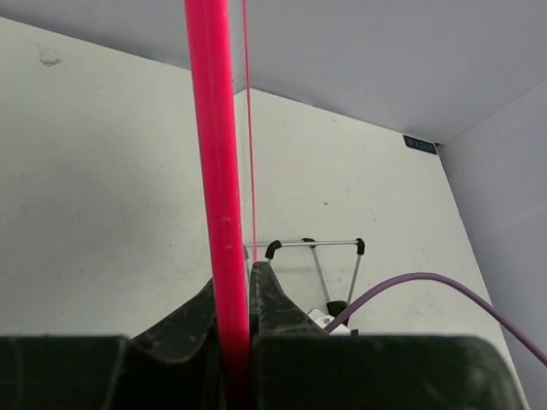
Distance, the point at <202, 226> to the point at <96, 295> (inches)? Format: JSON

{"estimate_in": 6.6}

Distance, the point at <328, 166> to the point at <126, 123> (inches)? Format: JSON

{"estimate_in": 14.3}

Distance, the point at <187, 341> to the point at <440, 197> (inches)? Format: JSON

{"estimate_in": 36.0}

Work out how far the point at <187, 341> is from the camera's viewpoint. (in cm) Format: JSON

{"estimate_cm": 7.4}

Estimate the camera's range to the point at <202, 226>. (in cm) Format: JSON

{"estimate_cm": 56.1}

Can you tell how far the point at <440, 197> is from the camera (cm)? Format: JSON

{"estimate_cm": 90.2}

